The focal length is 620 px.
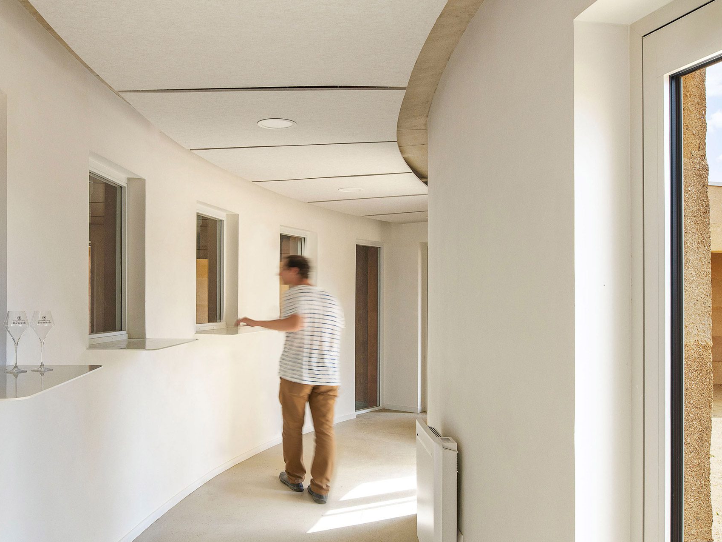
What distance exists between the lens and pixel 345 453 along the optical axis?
538 centimetres

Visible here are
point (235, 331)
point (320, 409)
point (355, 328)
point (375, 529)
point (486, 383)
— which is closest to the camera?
point (486, 383)

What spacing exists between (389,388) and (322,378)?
347 cm

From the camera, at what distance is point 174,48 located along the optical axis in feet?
7.49

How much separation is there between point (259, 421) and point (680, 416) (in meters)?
4.49

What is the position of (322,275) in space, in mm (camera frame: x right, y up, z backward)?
(-407, -46, -6538)

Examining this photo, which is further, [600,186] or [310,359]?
[310,359]

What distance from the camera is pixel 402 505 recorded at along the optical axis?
159 inches

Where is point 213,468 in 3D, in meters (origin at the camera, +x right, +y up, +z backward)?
(-1.11, -1.49, -4.59)

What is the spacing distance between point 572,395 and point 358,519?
2.69 m

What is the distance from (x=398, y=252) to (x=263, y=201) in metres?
2.50

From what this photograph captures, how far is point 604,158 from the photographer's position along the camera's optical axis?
1.46 metres

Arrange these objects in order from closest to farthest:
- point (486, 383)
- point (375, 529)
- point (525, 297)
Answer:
point (525, 297) < point (486, 383) < point (375, 529)

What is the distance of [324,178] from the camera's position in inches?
189

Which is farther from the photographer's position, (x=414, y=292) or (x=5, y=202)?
(x=414, y=292)

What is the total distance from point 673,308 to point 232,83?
6.52 ft

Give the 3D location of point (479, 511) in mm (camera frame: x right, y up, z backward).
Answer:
(424, -863, -2203)

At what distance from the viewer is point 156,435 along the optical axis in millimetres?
3678

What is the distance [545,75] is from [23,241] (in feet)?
6.26

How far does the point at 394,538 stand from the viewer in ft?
11.4

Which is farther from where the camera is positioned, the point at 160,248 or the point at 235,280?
the point at 235,280

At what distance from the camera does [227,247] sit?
520 centimetres

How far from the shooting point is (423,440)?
9.02 feet
